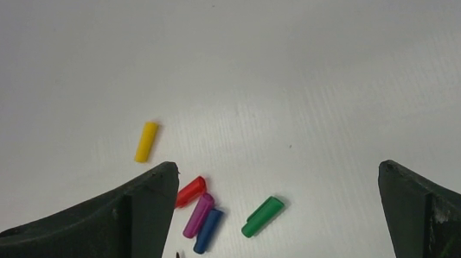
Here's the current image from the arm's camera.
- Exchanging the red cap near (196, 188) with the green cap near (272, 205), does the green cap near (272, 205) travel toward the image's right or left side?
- Left.
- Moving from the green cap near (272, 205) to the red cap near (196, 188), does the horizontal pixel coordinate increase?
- No.
